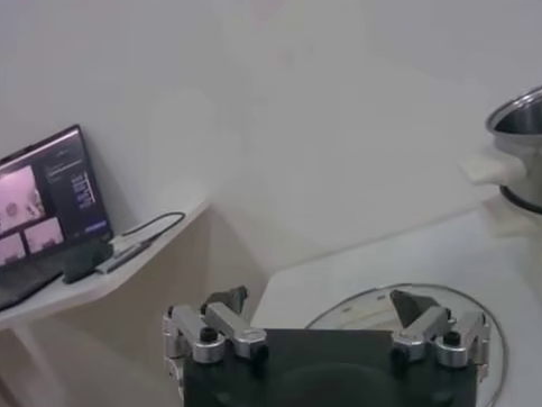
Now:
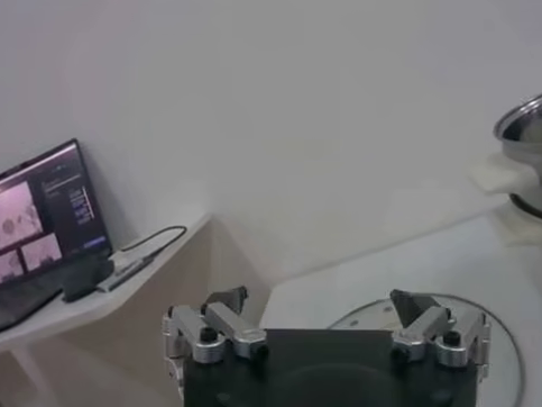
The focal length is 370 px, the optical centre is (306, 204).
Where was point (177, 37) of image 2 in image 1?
[179, 24]
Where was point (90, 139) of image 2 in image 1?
[91, 125]
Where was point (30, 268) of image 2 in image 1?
[33, 250]
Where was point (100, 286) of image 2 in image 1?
[99, 268]
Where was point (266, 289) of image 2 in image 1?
[264, 276]
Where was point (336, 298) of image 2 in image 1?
[330, 286]
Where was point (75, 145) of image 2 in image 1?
[77, 131]
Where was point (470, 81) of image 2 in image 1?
[470, 74]
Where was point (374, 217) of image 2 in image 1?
[371, 208]
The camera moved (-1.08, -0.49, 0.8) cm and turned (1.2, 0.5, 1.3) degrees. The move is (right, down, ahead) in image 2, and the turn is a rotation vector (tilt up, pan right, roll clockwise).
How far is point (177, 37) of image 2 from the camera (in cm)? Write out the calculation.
Same point in image 1: (179, 24)
Lens distortion: small
With the camera's turn undone = (179, 24) rotated by (-1.2, -0.5, -1.3) degrees = (173, 36)
Parallax in x = 173 - 177 = -4 px, too small to triangulate
Depth ~ 69.5 cm
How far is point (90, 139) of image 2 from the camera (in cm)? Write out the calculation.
Same point in image 1: (91, 125)
Lens distortion: small
With the camera's turn undone = (91, 125) rotated by (-1.2, -0.5, -1.3) degrees = (86, 138)
Parallax in x = 86 - 90 = -4 px, too small to triangulate
Depth ~ 77.8 cm
